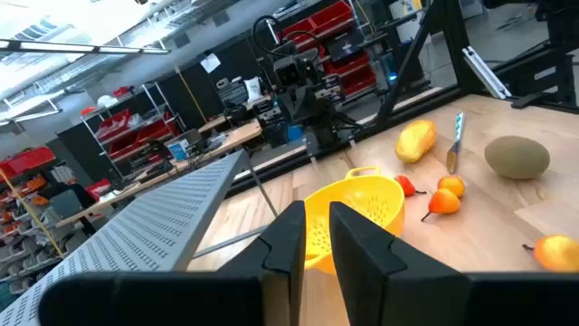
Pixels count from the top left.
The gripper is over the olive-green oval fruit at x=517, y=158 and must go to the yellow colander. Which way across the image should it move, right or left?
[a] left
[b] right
a
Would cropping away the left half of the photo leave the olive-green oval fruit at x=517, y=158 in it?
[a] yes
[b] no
a
